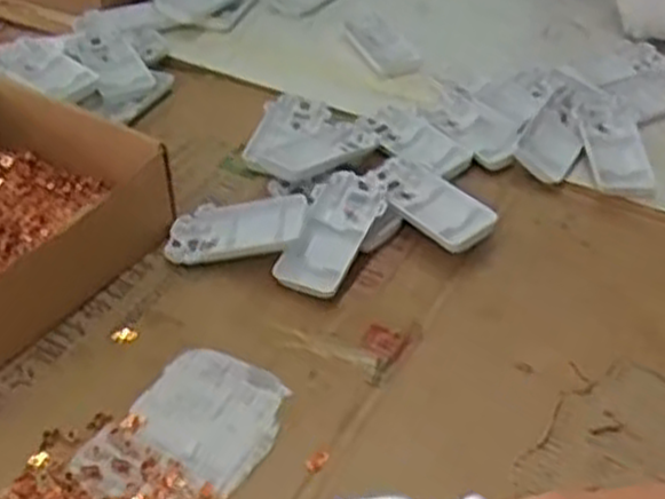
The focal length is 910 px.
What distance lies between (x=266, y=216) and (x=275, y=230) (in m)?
0.017

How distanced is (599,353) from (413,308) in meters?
0.117

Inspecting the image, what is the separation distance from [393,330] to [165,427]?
0.490ft

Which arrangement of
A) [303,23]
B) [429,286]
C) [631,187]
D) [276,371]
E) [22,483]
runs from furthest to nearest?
[303,23]
[631,187]
[429,286]
[276,371]
[22,483]

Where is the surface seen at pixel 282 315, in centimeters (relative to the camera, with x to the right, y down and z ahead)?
(-3.1, 4.1, 56.9)

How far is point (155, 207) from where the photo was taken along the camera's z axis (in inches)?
23.97

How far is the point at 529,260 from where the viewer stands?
24.00 inches

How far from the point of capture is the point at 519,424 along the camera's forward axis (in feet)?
1.672

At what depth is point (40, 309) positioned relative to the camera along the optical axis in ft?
1.817

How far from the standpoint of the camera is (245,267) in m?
0.591

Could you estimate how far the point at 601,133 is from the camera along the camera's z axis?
682 millimetres

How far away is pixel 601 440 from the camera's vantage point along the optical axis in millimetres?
507

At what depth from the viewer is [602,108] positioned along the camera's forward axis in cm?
69.6

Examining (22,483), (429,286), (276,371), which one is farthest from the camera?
(429,286)

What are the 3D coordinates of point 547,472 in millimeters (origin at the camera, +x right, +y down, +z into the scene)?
(116, 120, 487)

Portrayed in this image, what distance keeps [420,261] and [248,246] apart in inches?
4.54

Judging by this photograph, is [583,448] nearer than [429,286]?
Yes

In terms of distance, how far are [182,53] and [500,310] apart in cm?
38.1

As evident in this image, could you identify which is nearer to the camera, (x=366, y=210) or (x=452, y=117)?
(x=366, y=210)

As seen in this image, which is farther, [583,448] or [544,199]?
[544,199]

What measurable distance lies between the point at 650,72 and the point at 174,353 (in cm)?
47.9

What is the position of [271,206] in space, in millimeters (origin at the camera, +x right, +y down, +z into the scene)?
(-40, -28, 608)

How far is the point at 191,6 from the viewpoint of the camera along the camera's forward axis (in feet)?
2.701
